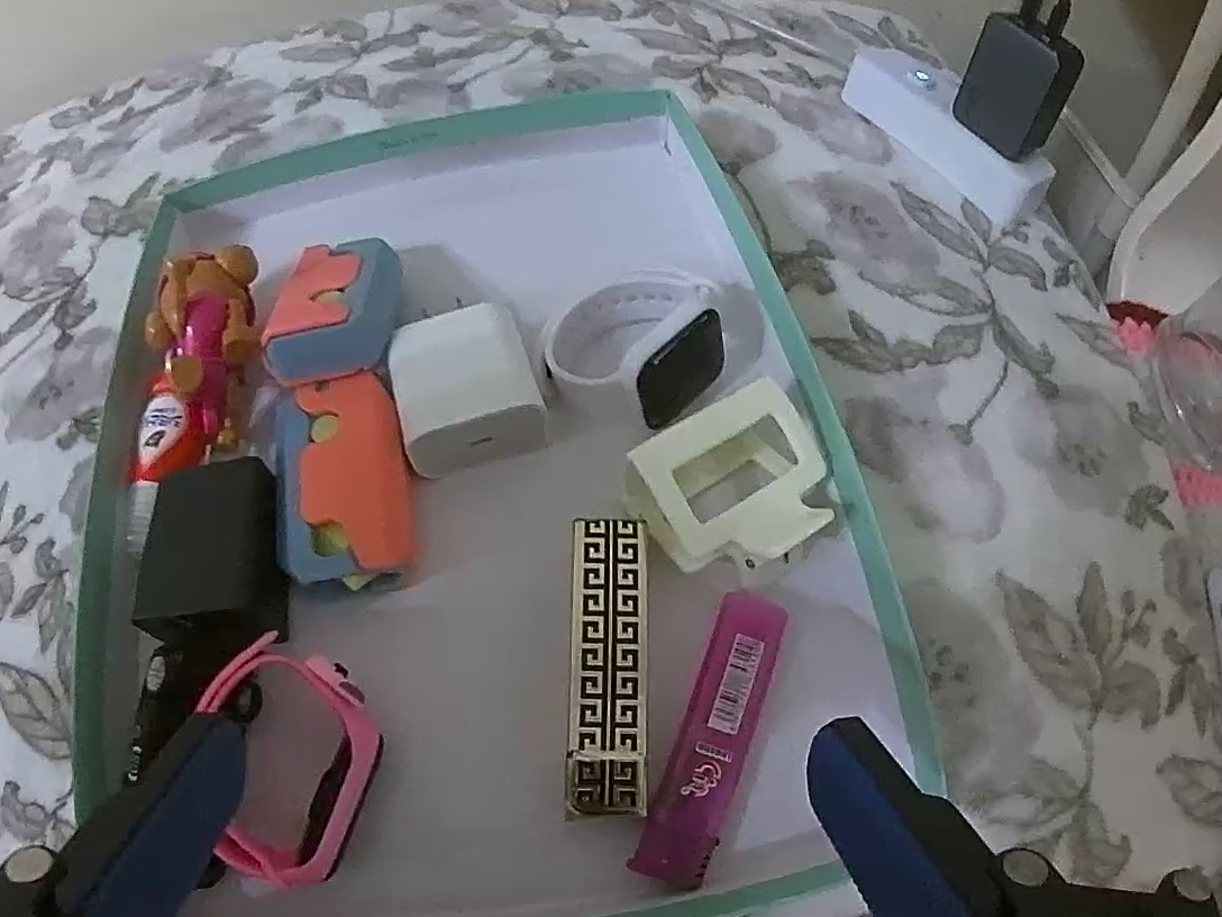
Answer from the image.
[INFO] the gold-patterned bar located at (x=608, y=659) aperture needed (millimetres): 20
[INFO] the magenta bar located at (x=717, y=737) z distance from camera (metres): 0.167
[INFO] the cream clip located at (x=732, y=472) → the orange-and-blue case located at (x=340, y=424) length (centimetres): 11.5
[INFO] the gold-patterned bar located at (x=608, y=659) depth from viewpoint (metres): 0.173
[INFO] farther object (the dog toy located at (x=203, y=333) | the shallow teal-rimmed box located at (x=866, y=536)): dog toy
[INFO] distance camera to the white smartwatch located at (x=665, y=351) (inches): 7.5
